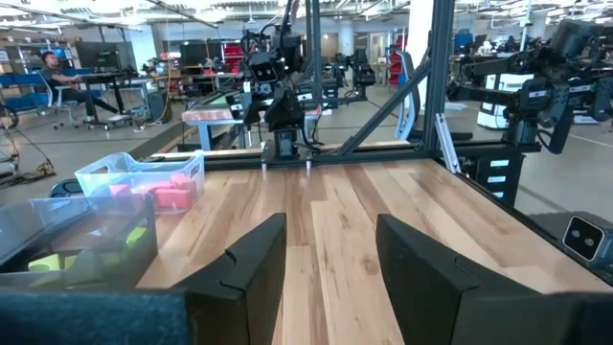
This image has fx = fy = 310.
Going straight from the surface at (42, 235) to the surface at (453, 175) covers 0.747 m.
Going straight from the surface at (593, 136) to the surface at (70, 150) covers 6.345 m.
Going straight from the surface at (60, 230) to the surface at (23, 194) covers 3.236 m.
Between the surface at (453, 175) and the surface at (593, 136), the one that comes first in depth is the surface at (453, 175).
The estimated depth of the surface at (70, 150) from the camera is 3.678 m.
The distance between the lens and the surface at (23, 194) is 2.790 m.
